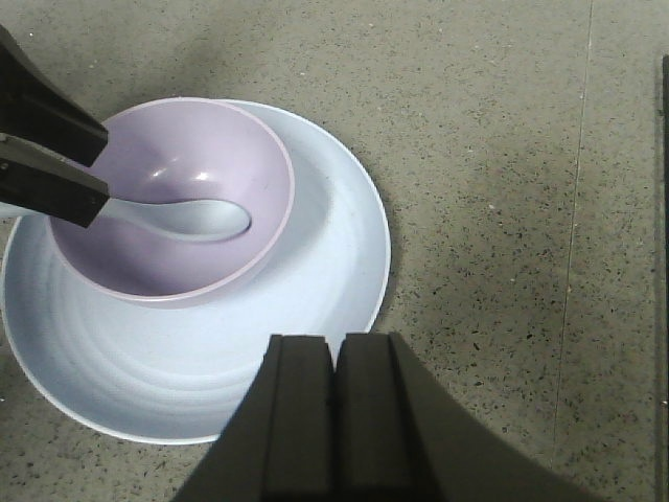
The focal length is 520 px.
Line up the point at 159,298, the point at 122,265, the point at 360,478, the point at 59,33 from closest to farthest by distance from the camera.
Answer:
the point at 360,478
the point at 159,298
the point at 122,265
the point at 59,33

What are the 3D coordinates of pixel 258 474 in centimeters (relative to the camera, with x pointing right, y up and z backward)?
(-1.1, -3.3, -7.1)

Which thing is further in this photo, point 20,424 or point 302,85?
point 302,85

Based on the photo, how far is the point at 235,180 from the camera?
1.103ft

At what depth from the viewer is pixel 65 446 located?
27.1cm

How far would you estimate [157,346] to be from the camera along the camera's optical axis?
0.961 ft

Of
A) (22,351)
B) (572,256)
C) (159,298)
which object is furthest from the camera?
(572,256)

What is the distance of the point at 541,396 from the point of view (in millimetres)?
292

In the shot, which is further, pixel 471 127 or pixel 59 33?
pixel 59 33

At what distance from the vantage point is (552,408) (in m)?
0.289

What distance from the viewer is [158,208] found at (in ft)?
1.013

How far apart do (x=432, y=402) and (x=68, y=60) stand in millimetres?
433

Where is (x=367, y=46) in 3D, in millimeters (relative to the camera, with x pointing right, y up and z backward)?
(25, 154, -431)

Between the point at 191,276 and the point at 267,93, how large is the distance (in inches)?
6.48

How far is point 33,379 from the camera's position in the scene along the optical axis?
0.260 meters

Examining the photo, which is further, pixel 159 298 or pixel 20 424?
pixel 20 424

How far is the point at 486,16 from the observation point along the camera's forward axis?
1.492 ft

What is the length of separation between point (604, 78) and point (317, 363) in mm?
412

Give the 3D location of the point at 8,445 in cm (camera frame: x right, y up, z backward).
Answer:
(-16.9, -11.0, -27.0)

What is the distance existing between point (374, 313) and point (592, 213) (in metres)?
0.176

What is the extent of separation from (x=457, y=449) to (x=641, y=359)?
0.284 meters

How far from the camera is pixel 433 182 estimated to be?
0.363 meters

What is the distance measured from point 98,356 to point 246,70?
0.789 feet
